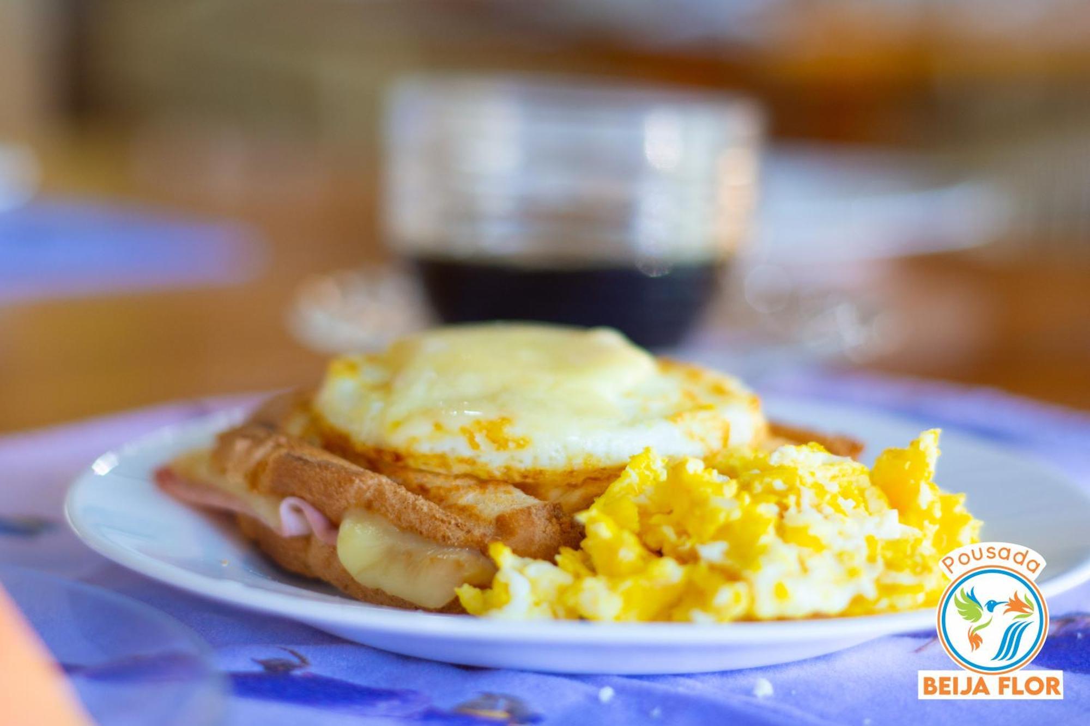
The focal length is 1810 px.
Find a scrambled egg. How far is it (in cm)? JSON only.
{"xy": [745, 540], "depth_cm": 29.4}
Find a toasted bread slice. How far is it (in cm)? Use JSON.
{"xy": [486, 492], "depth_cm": 32.2}
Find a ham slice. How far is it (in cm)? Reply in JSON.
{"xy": [229, 501], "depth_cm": 34.6}
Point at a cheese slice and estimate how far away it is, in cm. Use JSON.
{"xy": [361, 543], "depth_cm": 32.0}
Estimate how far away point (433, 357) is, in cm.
35.2
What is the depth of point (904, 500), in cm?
31.6
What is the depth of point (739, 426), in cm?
34.7
